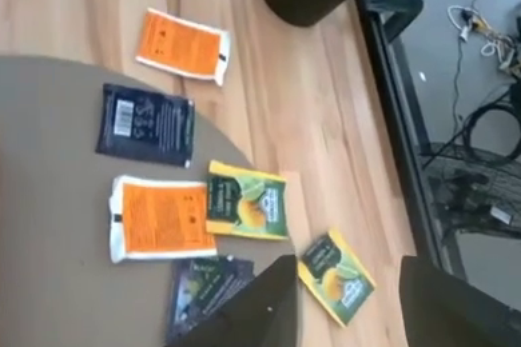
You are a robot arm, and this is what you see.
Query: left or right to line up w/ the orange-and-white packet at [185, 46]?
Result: Left.
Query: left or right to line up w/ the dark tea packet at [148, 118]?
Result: Left.
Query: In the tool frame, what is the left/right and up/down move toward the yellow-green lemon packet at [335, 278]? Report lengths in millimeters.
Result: Right by 11 mm; down by 156 mm.
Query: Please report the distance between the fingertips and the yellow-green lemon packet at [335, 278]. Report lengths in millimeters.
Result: About 304 mm.
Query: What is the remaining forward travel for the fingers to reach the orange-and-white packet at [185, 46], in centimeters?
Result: About 33.8 cm.
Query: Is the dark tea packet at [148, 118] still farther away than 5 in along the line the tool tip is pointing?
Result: Yes.
